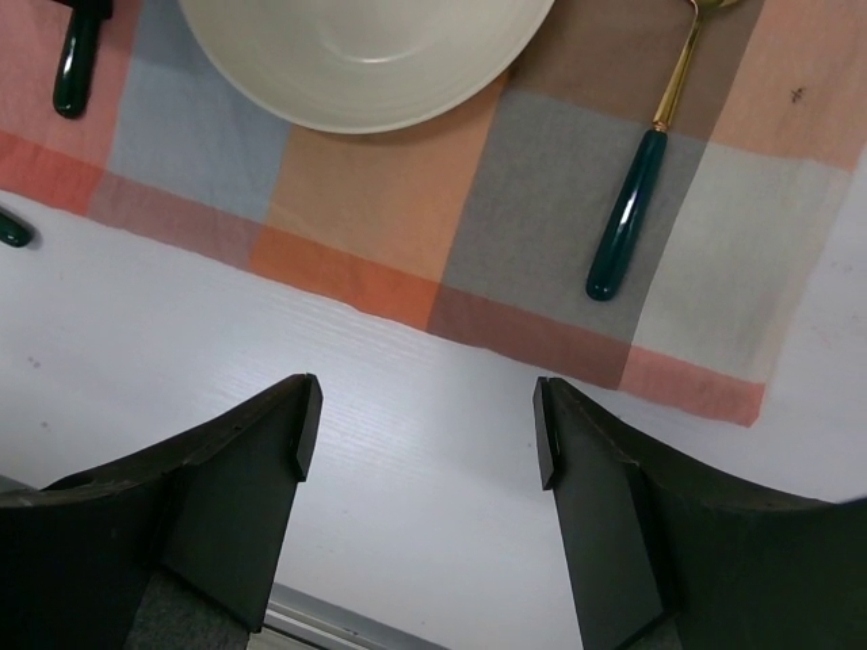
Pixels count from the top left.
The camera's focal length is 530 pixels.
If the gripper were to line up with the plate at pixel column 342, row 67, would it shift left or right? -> left
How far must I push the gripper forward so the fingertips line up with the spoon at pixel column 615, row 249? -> roughly 11.1 centimetres
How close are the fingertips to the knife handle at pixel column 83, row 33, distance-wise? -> roughly 29.4 centimetres
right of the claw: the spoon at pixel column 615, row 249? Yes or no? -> yes
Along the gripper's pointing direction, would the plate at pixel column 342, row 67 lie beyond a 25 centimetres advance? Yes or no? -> no
